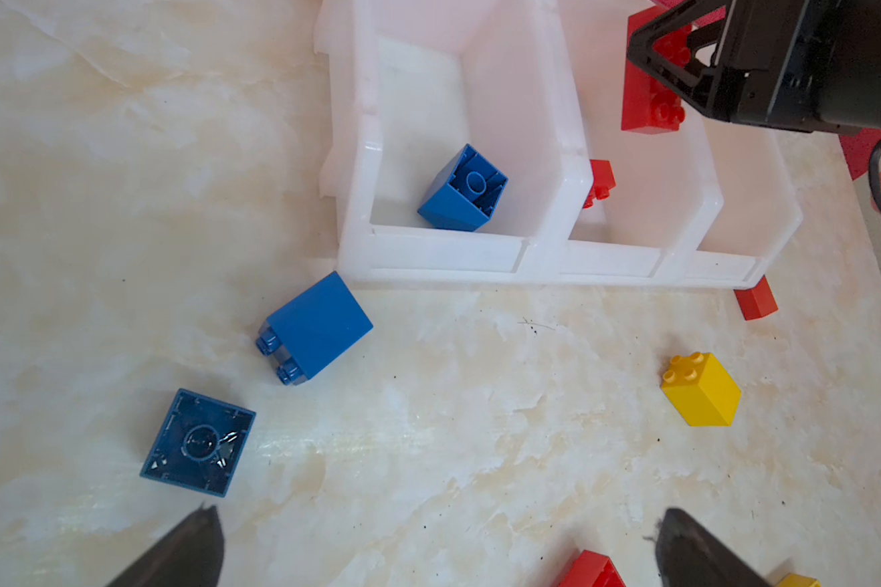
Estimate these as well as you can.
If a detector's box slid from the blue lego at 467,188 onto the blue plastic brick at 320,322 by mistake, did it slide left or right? left
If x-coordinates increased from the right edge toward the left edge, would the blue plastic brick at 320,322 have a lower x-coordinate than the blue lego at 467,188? no
